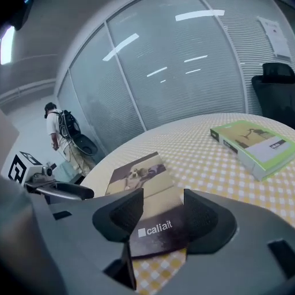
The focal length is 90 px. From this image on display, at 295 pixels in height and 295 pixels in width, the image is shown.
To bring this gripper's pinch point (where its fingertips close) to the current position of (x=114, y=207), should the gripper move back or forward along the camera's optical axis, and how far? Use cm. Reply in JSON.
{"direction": "back", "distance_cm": 5.1}

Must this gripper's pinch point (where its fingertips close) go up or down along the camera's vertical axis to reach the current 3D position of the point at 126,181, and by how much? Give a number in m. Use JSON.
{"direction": "down", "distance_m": 0.031}

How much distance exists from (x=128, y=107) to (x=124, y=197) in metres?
1.050

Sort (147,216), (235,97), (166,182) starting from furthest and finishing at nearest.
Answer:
1. (235,97)
2. (166,182)
3. (147,216)

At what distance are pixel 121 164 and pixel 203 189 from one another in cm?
33.0

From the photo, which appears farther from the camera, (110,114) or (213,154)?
(110,114)

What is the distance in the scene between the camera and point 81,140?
1.308 m

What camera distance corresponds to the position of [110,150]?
1573 millimetres

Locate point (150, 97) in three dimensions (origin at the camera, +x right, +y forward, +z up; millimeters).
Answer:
(21, 815, 505)

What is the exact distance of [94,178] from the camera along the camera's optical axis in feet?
1.201

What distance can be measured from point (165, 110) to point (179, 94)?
210 mm

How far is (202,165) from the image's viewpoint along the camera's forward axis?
0.187m

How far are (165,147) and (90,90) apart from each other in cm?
145.8

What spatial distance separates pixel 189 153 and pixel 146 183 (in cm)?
16.3

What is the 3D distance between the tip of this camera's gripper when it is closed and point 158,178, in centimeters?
6.8

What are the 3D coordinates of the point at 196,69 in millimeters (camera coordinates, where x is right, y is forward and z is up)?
(389, 509, 668)

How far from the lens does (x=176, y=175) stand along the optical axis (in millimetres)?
197

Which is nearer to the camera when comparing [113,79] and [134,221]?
[134,221]

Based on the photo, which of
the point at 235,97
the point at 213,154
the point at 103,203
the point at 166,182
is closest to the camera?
the point at 103,203

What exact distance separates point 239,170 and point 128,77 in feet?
3.675

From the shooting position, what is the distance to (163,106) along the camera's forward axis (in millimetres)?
808

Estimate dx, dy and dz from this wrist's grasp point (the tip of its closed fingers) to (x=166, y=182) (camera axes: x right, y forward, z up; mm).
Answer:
(25, 47, -14)

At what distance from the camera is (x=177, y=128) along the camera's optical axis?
52.1 centimetres

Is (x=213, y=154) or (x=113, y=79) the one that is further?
(x=113, y=79)

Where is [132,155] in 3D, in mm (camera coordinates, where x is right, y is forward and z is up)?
(-73, 417, -40)

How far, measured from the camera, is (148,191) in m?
0.155

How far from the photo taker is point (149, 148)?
41.5 centimetres
